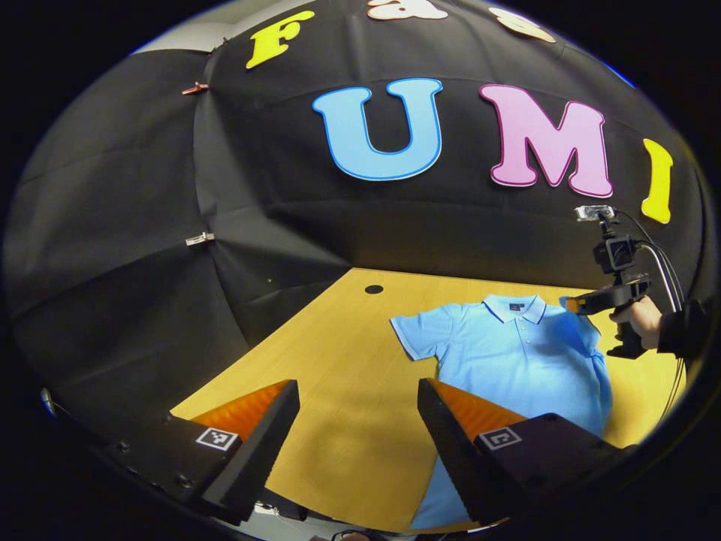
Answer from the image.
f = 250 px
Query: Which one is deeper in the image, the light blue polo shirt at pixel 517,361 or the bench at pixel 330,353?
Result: The bench.
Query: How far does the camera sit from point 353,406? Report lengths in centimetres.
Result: 31.6 centimetres.
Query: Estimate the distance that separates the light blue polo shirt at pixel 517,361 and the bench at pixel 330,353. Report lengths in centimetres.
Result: 36.3 centimetres.
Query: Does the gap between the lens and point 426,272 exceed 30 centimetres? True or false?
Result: True.
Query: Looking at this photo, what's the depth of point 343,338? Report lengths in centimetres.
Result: 48.6 centimetres.
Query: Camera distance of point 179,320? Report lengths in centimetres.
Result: 58.6 centimetres.
